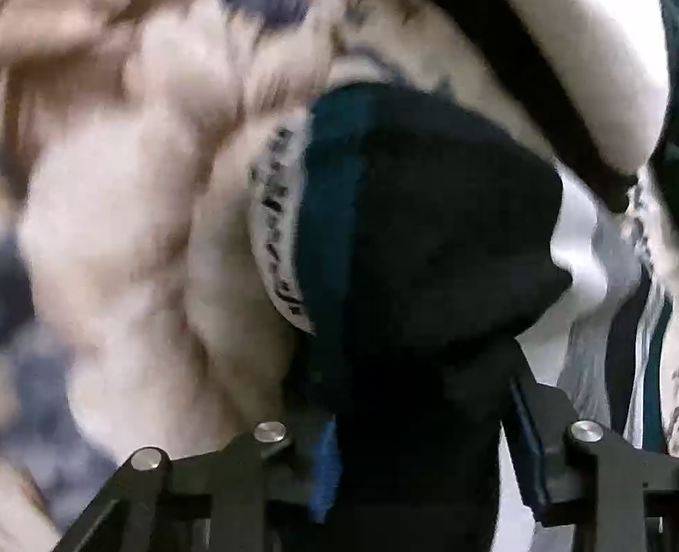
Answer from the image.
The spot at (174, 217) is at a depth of 0.14 m.
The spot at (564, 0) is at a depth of 0.19 m.
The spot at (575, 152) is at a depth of 0.27 m.
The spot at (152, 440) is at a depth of 0.13 m.
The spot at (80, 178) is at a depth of 0.12 m.
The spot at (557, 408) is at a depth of 0.09 m.
